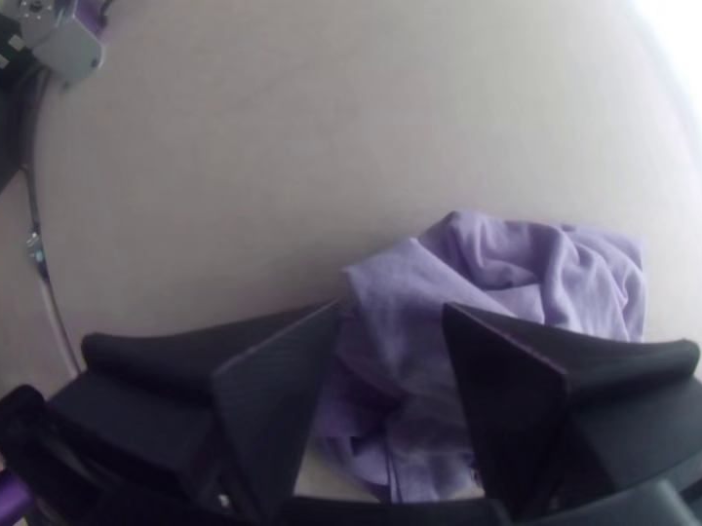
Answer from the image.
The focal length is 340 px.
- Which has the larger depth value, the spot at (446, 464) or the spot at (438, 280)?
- the spot at (446, 464)
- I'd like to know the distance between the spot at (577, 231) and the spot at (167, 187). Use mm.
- ~289 mm
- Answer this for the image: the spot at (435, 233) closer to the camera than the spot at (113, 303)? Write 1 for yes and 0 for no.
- 1
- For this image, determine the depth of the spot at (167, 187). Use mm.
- ~204 mm
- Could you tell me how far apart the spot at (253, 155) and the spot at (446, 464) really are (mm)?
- ~225 mm
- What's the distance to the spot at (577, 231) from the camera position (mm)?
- ~196 mm
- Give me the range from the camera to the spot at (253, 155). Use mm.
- ~203 mm
